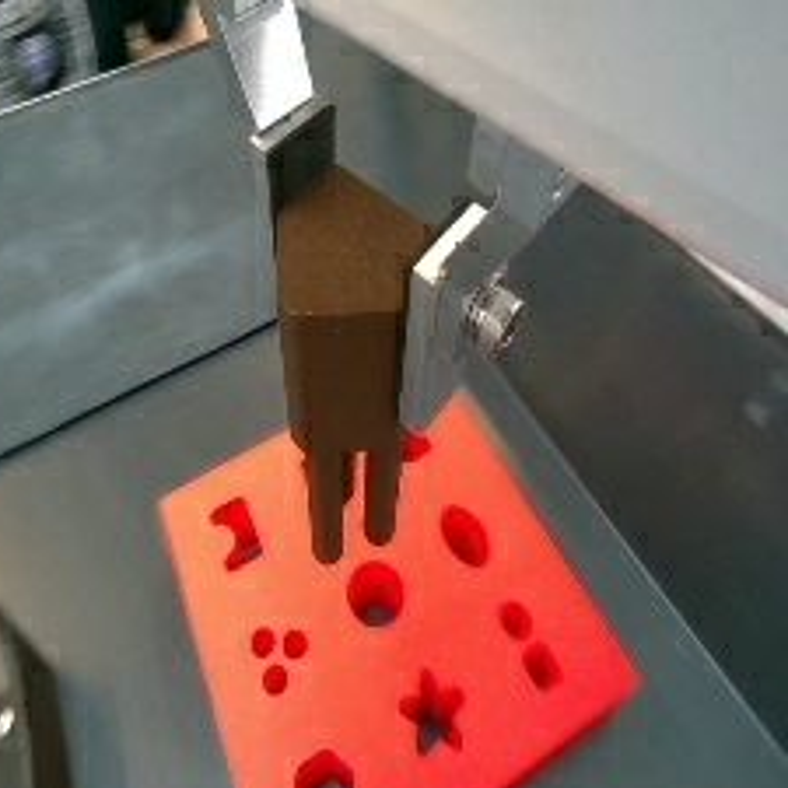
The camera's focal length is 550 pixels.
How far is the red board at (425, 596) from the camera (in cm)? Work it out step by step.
Physical span ≈ 22.7 cm
Endpoints: (217, 727), (538, 526)
Apparent span = √((538 − 217)² + (727 − 526)²) = 379 px
Distance = focal length × physical span / apparent span = 550 × 22.7 / 379 = 32.9 cm
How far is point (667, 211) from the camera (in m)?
0.065
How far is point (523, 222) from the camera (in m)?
0.102
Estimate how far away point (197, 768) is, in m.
0.355
